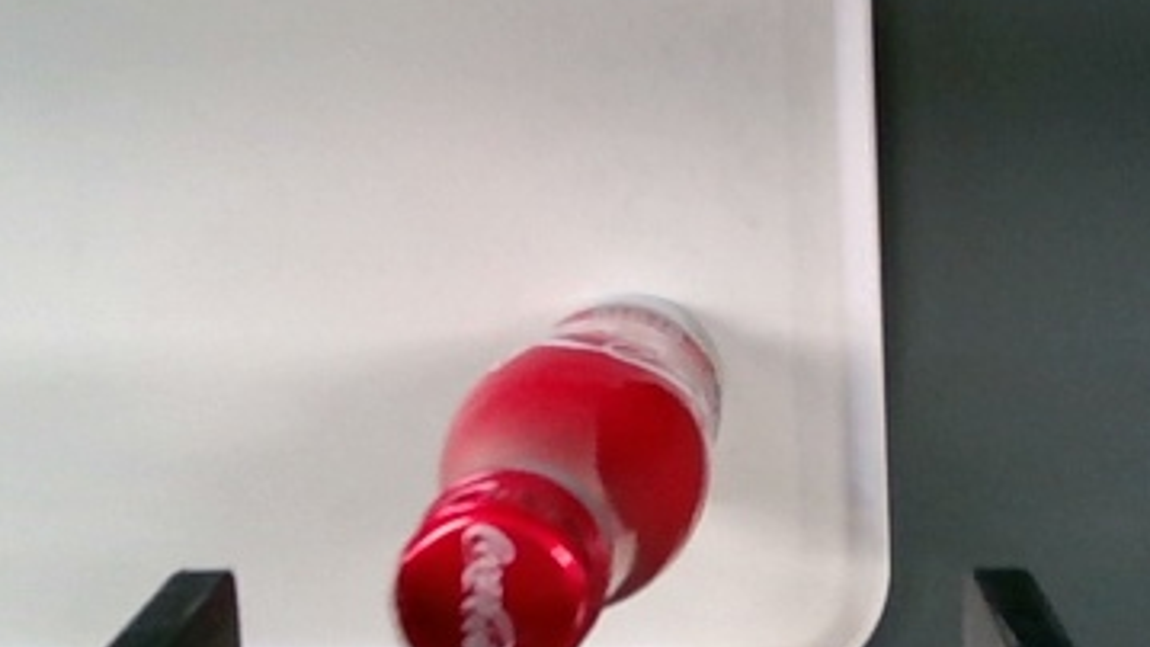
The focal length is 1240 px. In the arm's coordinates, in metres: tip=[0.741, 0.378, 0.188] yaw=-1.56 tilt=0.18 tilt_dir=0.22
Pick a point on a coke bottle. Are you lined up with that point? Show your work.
Coke bottle: pixel (568, 494)
Where the gripper would land: (626, 494)
Gap right in the picture ≈ -0.008 m
Gap up in the picture ≈ 0.003 m
Picture right, in the arm's axes = (cos(yaw), sin(yaw)) = (cos(-1.56), sin(-1.56)) = (0.011, -1.000)
Picture up, in the arm's axes = (-sin(yaw), cos(yaw)) = (1.000, 0.011)
Move = gap right × picture right + gap up × picture up = -0.008 × (0.011, -1.000) + 0.003 × (1.000, 0.011) = (0.003, 0.008) m
Goal = tip + move = (0.741, 0.378) + (0.003, 0.008) = (0.744, 0.386) m
Distance to move = √(0.003² + 0.008²) = 0.009 m
Lined up (within 0.02 m)? 0.009 < 0.02, so yes
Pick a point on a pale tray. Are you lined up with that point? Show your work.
Pale tray: pixel (110, 100)
Where the gripper would land: (626, 494)
Gap right in the picture ≈ -0.160 m
Gap up in the picture ≈ 0.085 m
Picture right, in the arm's axes = (cos(yaw), sin(yaw)) = (cos(-1.56), sin(-1.56)) = (0.011, -1.000)
Picture up, in the arm's axes = (-sin(yaw), cos(yaw)) = (1.000, 0.011)
Move = gap right × picture right + gap up × picture up = -0.160 × (0.011, -1.000) + 0.085 × (1.000, 0.011) = (0.083, 0.161) m
Goal = tip + move = (0.741, 0.378) + (0.083, 0.161) = (0.824, 0.539) m
Distance to move = √(0.083² + 0.161²) = 0.181 m
Lined up (within 0.02 m)? 0.181 ≥ 0.02, so no
